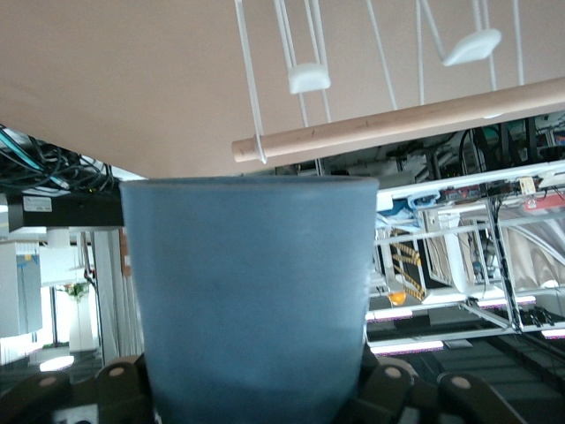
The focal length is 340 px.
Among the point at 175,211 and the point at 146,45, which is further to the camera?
the point at 146,45

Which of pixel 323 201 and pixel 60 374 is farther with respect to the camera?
pixel 60 374

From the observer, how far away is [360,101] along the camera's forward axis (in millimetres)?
593

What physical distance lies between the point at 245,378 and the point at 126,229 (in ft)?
0.172

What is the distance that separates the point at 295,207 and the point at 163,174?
0.842 metres

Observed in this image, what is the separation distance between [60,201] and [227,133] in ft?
1.373

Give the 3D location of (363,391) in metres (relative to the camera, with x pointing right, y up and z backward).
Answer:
(0.022, -0.051, -0.098)

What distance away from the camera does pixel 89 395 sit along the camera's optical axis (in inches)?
4.06

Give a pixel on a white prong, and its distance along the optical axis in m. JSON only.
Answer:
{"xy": [310, 79], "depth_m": 0.167}

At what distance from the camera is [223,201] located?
76 mm

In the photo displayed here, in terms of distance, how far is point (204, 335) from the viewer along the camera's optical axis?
0.279ft

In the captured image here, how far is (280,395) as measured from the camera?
0.089 meters

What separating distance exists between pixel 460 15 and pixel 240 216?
0.445m

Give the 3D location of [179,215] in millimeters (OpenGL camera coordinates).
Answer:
(-24, 0, -79)

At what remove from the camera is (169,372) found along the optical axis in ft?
0.305

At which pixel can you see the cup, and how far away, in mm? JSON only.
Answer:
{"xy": [252, 291], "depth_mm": 81}

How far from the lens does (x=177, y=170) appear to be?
2.749ft

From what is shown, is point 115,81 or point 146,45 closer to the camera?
point 146,45

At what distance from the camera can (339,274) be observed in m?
0.089
